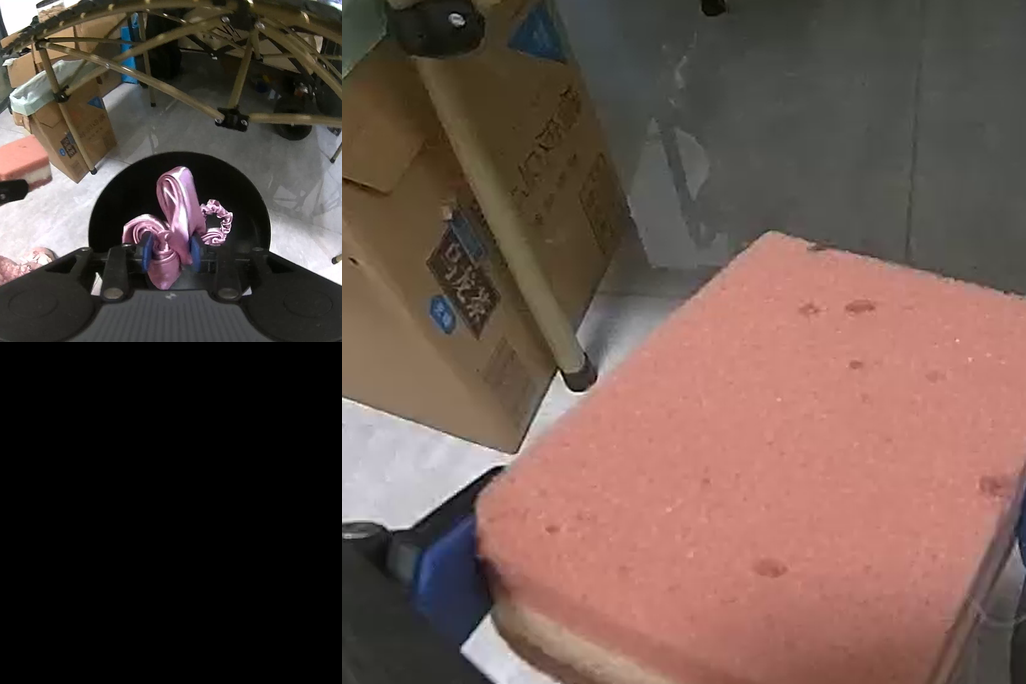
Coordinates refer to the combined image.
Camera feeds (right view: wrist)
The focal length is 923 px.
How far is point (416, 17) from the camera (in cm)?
38.3
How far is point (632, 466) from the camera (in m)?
0.129
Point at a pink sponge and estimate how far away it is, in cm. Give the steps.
Location: (788, 480)
Opposite edges: (535, 445), (1014, 542)
Apparent size = sqrt((1014 - 535)**2 + (542 - 445)**2) = 489 px
Physical size ~ 7.1 cm
Distance from the camera = focal length * physical size / apparent size = 923 * 7.1 / 489 = 13.4 cm
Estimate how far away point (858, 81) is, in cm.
79.7
